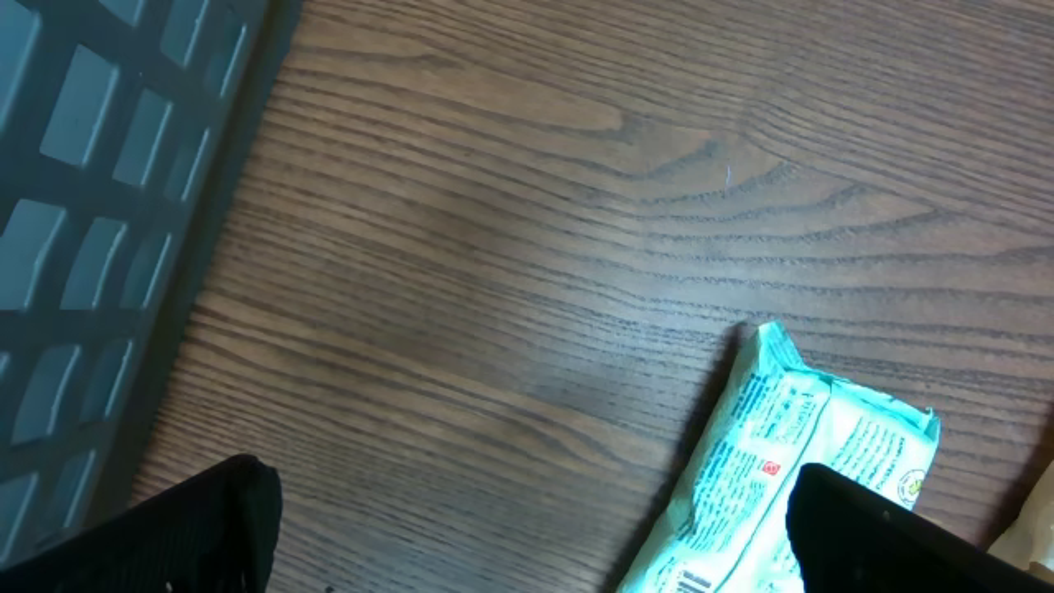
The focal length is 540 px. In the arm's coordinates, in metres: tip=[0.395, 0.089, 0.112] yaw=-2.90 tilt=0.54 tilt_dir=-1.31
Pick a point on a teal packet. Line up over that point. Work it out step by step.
Teal packet: at (796, 417)
Spot straight below the gripper: (530, 406)
Offset right in the image ≈ 0.091 m
Offset up in the image ≈ 0.000 m
Image right, in the arm's axes = (cos(yaw), sin(yaw)) = (cos(-2.90), sin(-2.90)) = (-0.971, -0.239)
Image up, in the arm's axes = (-sin(yaw), cos(yaw)) = (0.239, -0.971)
Move = offset right * image right + offset up * image up = 0.091 * (-0.971, -0.239) + 0.000 * (0.239, -0.971) = (-0.088, -0.022) m
Target = tip + move = (0.395, 0.089) + (-0.088, -0.022) = (0.307, 0.067) m
Length of the move = sqrt((-0.088)^2 + (-0.022)^2) = 0.091 m
Already lined up (within 0.02 m)? 0.091 >= 0.02, so no
